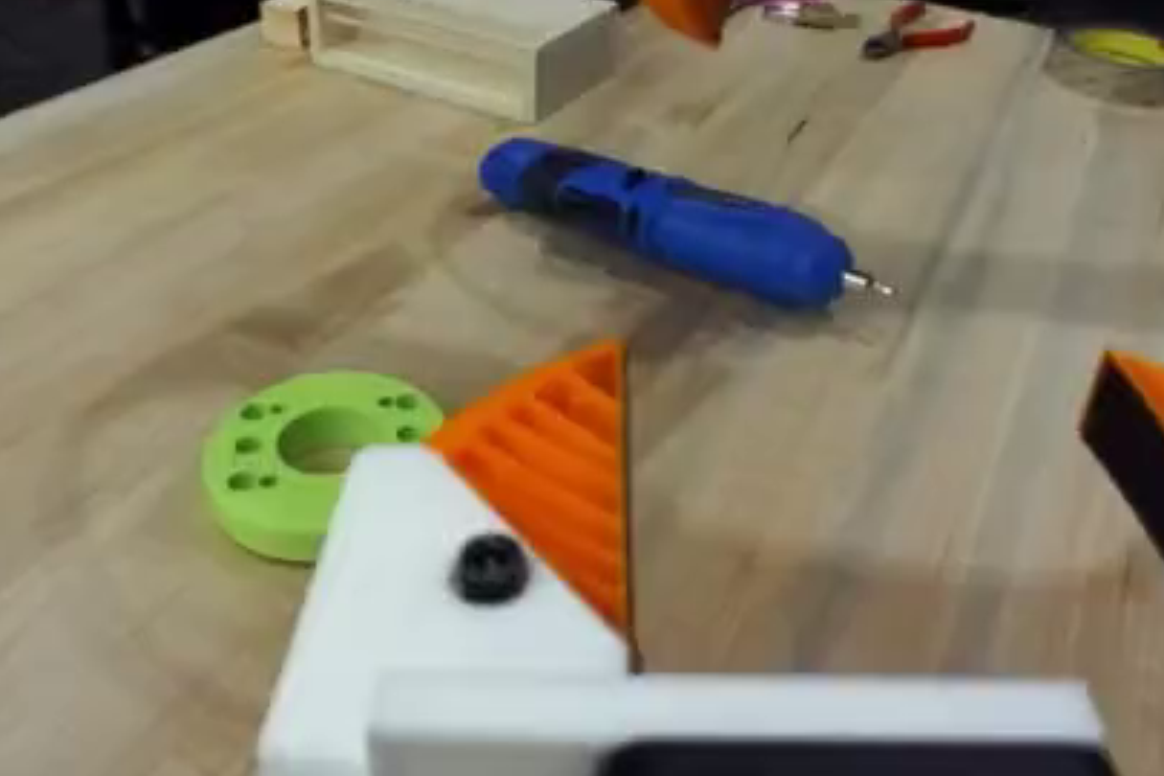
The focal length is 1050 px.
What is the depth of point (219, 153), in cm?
61.6
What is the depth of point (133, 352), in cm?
45.5
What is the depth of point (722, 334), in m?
0.493
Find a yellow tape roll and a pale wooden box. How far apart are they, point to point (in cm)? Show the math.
Yellow tape roll: at (1125, 58), depth: about 77.8 cm
Pale wooden box: at (455, 35), depth: about 69.9 cm
Gap across the image: about 48.6 cm
Depth gap = 77.8 - 69.9 = 7.9 cm
Distance = sqrt(gap across the image^2 + depth gap^2) = sqrt(48.6^2 + 7.9^2) = 49.2 cm
